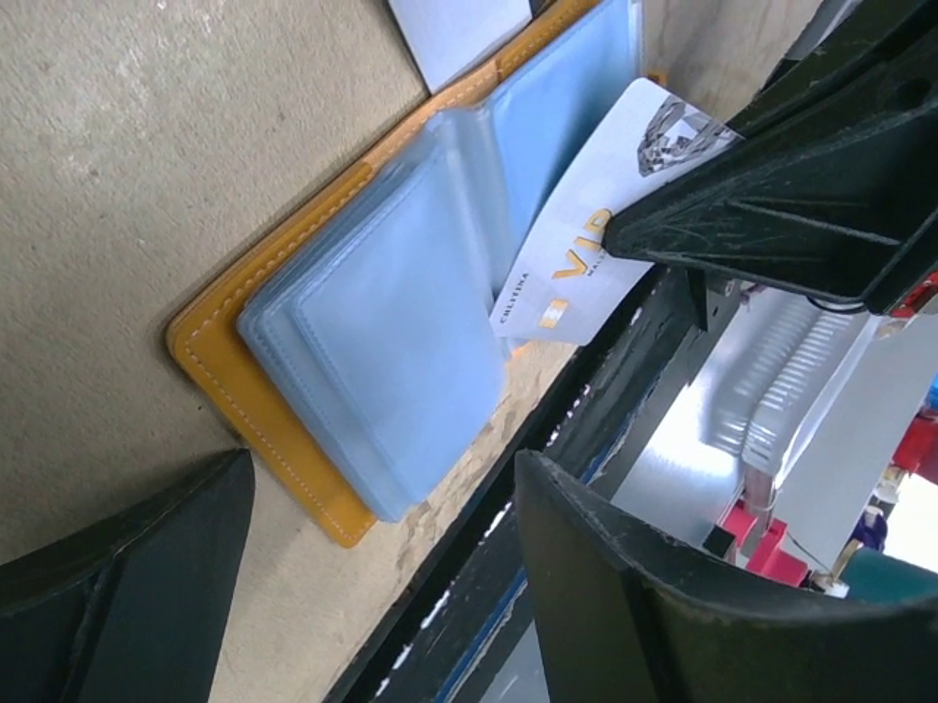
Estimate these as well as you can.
How far from the camera would you say the card holder at [286, 377] is, in m?
=> 0.136
Is the card holder at [286, 377] right of the gripper or left of it?
=> left
Is the closest approach of the TCP's axis to the thin silvery-white card at [658, 138] within 0.04 m? True or false?
=> False
